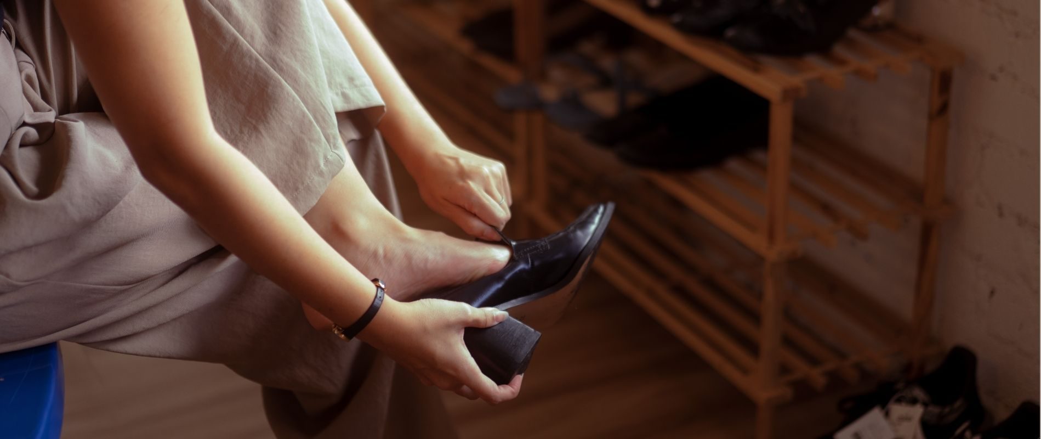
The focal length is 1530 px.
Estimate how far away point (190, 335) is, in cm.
134.1
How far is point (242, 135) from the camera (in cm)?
129.7
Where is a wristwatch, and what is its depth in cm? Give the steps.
Pixel: (363, 317)
Opposite edges: (342, 338), (385, 286)
Span in the image = √((385 − 342)² + (338 − 286)²) = 67 px
Actual span ≈ 5.7 cm
Depth = focal length × actual span ÷ span in the image = 1530 × 5.7 ÷ 67 = 130.2 cm
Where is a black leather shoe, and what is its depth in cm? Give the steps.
Pixel: (529, 292)
Opposite edges: (475, 359), (608, 202)
Span in the image = √((608 − 475)² + (359 − 202)²) = 206 px
Actual span ≈ 19.3 cm
Depth = focal length × actual span ÷ span in the image = 1530 × 19.3 ÷ 206 = 143.3 cm
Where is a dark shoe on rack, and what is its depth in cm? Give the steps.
Pixel: (689, 118)
Opposite edges: (583, 135), (768, 105)
Span in the image = √((768 − 583)² + (135 − 105)²) = 187 px
Actual span ≈ 25.6 cm
Depth = focal length × actual span ÷ span in the image = 1530 × 25.6 ÷ 187 = 209.5 cm
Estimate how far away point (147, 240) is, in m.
1.279
